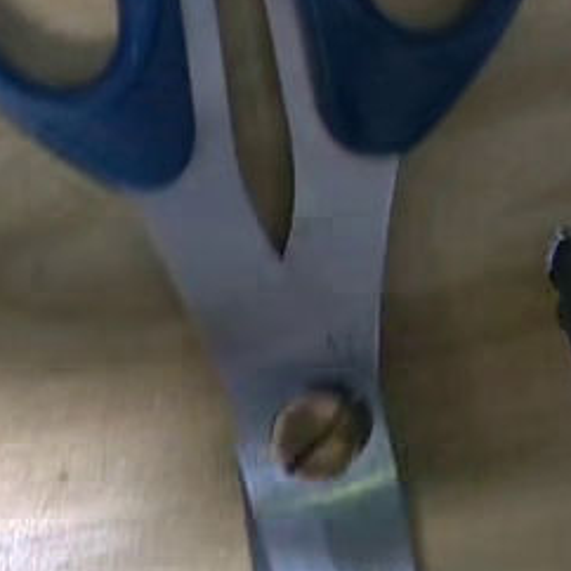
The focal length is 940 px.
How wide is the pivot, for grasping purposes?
The pivot: about 1.2 cm.
